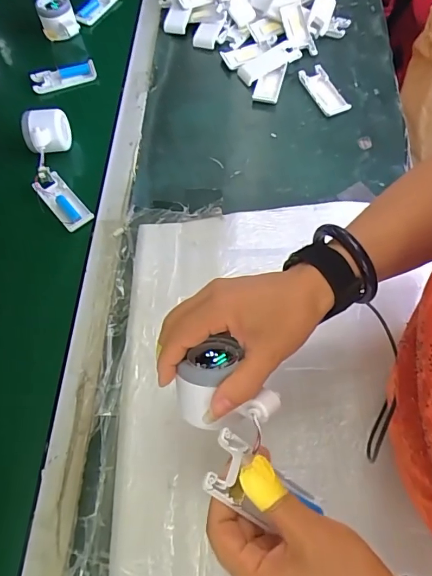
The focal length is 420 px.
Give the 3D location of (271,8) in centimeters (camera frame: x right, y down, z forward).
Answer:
(9.7, -49.2, 74.4)

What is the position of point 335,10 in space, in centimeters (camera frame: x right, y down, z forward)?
(21.4, -49.7, 75.7)

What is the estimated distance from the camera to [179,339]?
0.296m

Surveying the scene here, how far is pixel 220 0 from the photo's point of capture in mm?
742

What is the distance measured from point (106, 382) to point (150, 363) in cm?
5.4

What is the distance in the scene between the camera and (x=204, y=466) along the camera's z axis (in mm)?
448

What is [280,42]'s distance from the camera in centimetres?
70.7

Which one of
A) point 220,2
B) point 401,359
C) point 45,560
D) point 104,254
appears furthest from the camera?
point 220,2

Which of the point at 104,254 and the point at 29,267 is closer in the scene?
the point at 104,254

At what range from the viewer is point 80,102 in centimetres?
73.9

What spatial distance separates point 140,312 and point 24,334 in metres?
0.472

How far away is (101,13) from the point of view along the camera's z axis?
797 millimetres

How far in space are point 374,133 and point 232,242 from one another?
0.290m

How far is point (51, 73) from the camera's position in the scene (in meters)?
0.705

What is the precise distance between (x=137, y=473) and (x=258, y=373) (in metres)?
0.233

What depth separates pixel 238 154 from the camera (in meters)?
0.638

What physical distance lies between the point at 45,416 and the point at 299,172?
71.2 cm

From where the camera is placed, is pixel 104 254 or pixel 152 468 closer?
pixel 152 468

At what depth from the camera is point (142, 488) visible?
1.434 feet

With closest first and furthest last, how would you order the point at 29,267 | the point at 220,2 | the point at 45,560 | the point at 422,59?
the point at 45,560 → the point at 220,2 → the point at 29,267 → the point at 422,59

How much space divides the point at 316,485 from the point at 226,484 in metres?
0.209

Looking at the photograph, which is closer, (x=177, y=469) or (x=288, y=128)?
(x=177, y=469)

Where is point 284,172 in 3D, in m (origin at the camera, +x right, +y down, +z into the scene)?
(0.100, -0.169, 0.619)
